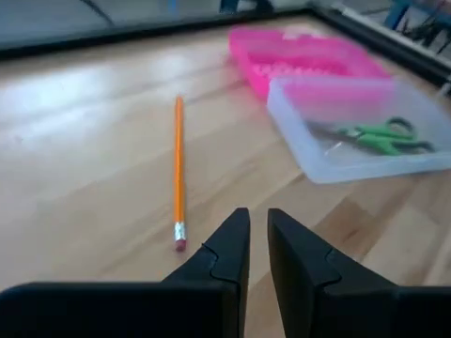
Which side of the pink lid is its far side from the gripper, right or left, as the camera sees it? Right
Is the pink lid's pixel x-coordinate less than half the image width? No
